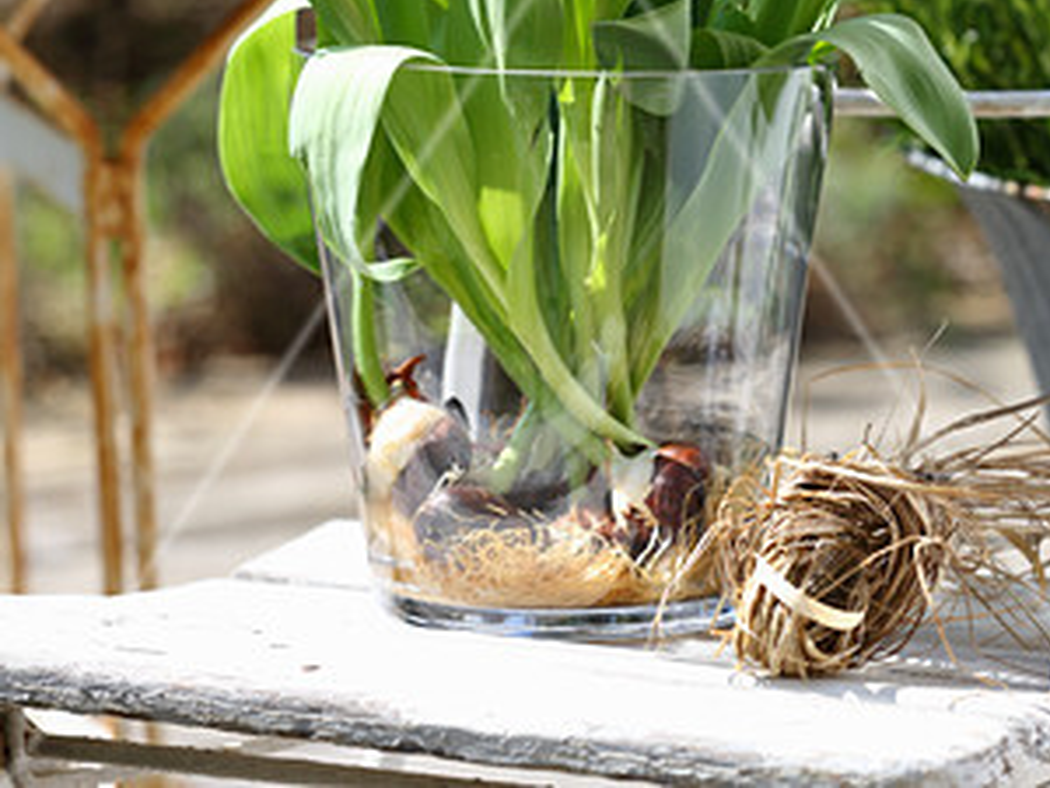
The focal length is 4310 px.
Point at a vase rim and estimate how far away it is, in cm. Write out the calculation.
Position in the image: (607, 75)
Edge pixels: (299, 54), (831, 75)
Span in the image = √((831 − 299)² + (75 − 54)²) = 532 px
Real span ≈ 18.7 cm
Depth = focal length × real span / span in the image = 4310 × 18.7 / 532 = 151.5 cm
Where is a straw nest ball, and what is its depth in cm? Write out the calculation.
Position in the image: (827, 562)
Edge pixels: (733, 635), (925, 492)
Span in the image = √((925 − 733)² + (635 − 492)²) = 239 px
Real span ≈ 8.1 cm
Depth = focal length × real span / span in the image = 4310 × 8.1 / 239 = 146.1 cm
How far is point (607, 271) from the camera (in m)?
1.49
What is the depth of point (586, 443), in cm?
148.4
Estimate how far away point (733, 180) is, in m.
1.48
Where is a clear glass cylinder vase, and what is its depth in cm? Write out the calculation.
Position in the image: (575, 341)
Edge pixels: (463, 621), (680, 75)
Span in the image = √((680 − 463)² + (621 − 75)²) = 588 px
Real span ≈ 20.3 cm
Depth = focal length × real span / span in the image = 4310 × 20.3 / 588 = 148.8 cm
